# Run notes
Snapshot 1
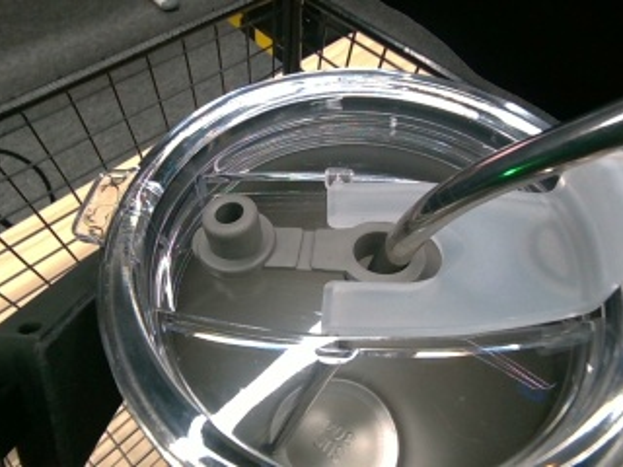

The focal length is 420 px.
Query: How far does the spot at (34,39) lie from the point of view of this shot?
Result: about 1.36 metres
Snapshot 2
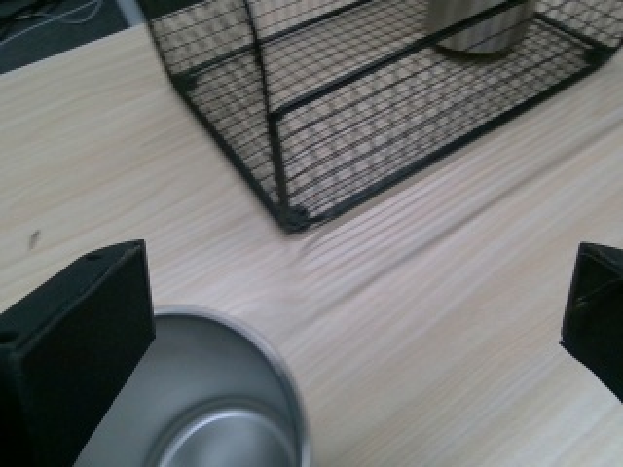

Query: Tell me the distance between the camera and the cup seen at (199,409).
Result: about 0.19 metres
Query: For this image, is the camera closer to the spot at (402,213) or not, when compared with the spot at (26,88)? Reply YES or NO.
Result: YES
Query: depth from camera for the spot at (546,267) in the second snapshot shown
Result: about 0.24 metres
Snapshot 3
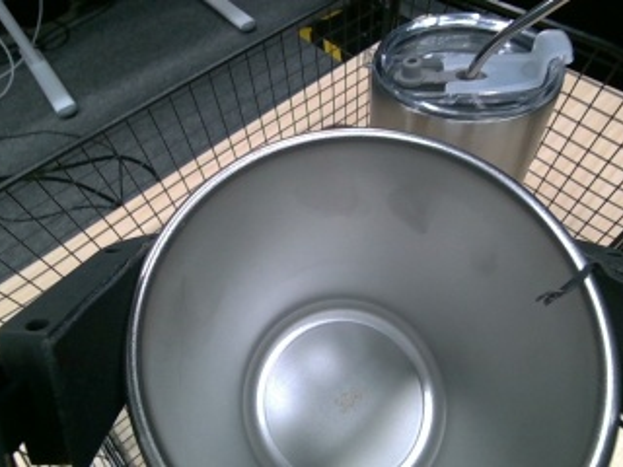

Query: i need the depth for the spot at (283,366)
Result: about 0.11 metres
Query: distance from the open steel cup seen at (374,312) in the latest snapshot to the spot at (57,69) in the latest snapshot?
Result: about 1.95 metres
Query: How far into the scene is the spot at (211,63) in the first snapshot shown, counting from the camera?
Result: about 1.38 metres
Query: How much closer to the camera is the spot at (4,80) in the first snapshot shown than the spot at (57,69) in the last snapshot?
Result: 0.40 metres
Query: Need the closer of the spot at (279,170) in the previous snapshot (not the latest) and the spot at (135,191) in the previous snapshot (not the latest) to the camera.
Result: the spot at (279,170) in the previous snapshot (not the latest)
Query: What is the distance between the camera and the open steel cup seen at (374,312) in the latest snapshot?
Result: about 0.12 metres
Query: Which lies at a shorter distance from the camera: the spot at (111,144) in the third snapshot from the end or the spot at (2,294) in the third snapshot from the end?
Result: the spot at (2,294) in the third snapshot from the end
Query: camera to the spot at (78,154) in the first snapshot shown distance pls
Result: about 1.15 metres
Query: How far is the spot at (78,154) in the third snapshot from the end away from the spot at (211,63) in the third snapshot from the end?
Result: about 0.51 metres
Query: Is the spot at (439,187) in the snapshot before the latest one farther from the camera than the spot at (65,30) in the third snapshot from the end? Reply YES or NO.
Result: NO
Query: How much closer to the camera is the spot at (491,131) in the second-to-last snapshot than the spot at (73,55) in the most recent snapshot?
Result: 1.38 metres
